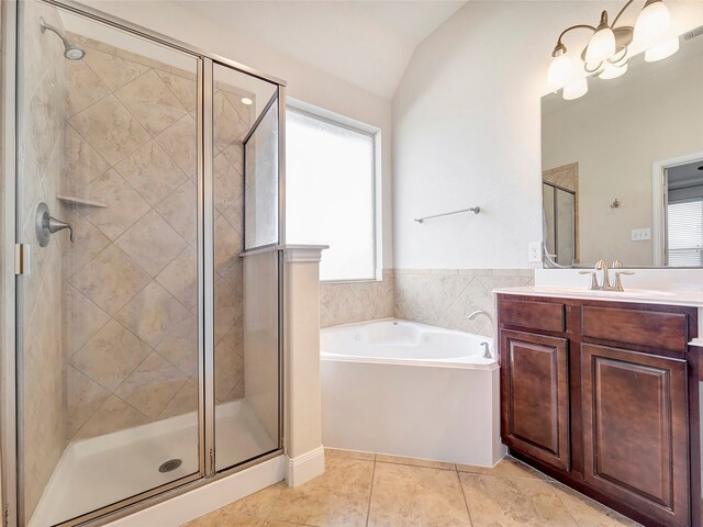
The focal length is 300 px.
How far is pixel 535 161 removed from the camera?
6.21 ft

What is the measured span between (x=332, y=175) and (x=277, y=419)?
1966 mm

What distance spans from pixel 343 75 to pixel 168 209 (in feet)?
6.00

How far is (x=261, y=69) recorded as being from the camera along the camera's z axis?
2195 millimetres

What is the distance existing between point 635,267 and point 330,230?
2.00m

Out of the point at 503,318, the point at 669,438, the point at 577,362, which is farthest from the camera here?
the point at 503,318

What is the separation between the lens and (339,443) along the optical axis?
171 cm

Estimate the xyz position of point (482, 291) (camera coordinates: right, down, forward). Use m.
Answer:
(0.94, 0.20, 2.16)

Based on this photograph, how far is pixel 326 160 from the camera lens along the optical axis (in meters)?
2.64

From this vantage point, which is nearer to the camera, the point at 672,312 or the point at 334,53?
the point at 672,312

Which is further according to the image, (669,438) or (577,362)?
(577,362)

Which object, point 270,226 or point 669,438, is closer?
point 669,438

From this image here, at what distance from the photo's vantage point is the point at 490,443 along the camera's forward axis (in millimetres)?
1541

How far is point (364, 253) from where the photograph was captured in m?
2.84

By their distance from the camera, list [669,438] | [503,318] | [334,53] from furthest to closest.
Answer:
[334,53], [503,318], [669,438]

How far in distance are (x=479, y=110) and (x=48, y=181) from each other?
252 centimetres

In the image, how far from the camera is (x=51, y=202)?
4.27 ft

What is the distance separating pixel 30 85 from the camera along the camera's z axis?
3.57ft

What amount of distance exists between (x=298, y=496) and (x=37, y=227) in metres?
1.54

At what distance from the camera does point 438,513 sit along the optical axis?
125 cm

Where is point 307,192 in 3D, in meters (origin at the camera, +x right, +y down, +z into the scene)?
(-0.37, -0.59, 2.53)

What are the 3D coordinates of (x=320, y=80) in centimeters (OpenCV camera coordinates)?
(-26, -151, 248)

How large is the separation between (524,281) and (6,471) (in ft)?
8.08
